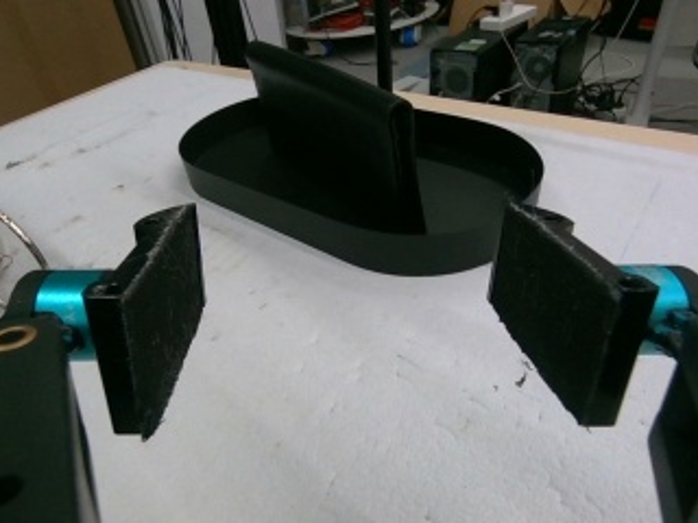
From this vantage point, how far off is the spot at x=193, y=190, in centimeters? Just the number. 38.5
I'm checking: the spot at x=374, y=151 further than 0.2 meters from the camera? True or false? True.
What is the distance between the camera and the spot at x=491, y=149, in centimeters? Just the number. 35.6
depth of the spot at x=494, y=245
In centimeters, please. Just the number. 27.4
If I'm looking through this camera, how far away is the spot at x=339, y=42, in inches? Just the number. 118.8
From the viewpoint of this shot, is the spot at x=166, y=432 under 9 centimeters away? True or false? False.
